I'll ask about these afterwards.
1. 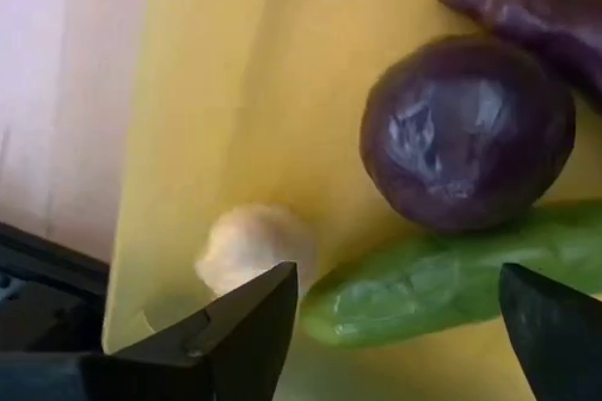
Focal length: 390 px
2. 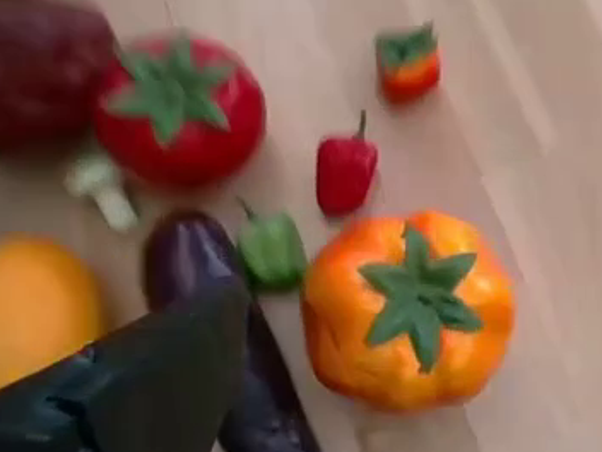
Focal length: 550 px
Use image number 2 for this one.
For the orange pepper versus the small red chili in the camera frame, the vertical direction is down.
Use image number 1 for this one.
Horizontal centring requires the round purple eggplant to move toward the left.
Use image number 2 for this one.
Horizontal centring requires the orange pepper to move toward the left.
